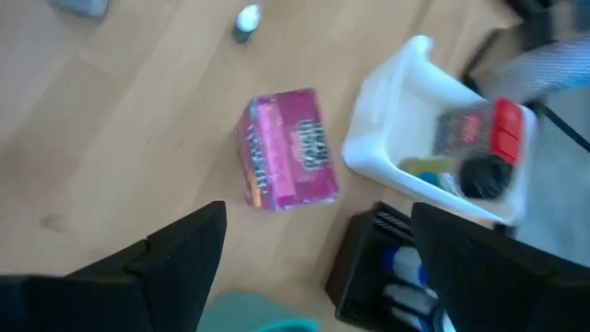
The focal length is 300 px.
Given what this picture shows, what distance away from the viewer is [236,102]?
0.293 meters

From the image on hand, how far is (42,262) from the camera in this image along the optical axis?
0.737 feet

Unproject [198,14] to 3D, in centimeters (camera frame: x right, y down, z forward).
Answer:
(-9.1, -14.5, 28.6)

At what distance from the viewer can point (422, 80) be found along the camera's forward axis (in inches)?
13.85

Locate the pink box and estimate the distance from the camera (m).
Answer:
(290, 147), 0.175 m

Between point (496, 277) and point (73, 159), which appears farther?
point (73, 159)

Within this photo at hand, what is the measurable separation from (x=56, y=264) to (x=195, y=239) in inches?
8.73

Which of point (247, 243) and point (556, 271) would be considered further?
point (247, 243)

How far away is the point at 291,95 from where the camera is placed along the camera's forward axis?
18.1cm

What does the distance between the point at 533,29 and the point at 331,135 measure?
0.304 metres

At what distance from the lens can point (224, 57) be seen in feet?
0.959

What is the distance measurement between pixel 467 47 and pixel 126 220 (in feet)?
1.590

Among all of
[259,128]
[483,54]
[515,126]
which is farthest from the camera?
[483,54]

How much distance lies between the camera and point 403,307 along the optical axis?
300mm

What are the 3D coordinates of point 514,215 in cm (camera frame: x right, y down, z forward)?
(23.6, 5.3, 31.6)

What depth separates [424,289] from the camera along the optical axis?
0.955 feet

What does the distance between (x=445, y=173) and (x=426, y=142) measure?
0.101 metres

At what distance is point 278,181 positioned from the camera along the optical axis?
175 mm
